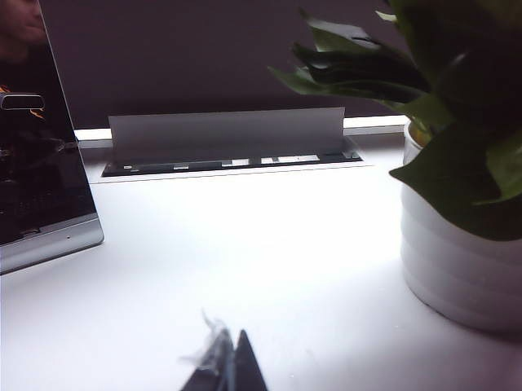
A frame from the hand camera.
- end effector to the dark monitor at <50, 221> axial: 0.223 metres
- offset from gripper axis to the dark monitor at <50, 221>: left by 0.194 metres, down by 0.108 metres
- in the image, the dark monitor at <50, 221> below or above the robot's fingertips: above
